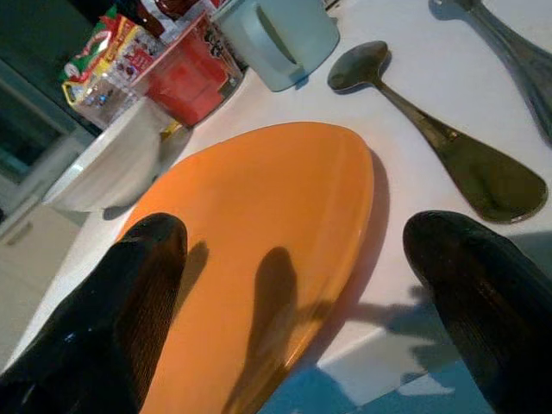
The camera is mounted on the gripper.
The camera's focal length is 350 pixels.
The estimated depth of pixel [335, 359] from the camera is 0.106 m.
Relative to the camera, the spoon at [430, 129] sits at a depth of 0.145 m.
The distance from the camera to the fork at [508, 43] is 0.146 m.
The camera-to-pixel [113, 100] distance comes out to 0.484 m.
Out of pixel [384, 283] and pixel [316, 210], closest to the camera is pixel [384, 283].
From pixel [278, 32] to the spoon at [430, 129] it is 0.171 m.
